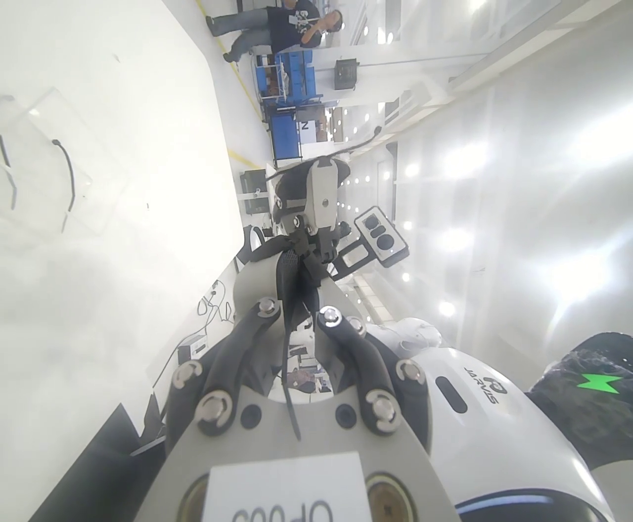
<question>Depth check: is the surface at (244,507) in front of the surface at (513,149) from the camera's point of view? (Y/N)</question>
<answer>Y.</answer>
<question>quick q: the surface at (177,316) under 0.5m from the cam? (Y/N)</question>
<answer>Y.</answer>
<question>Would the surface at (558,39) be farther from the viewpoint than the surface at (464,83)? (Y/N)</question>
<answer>N.</answer>
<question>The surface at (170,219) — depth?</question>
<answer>Approximately 0.41m.</answer>
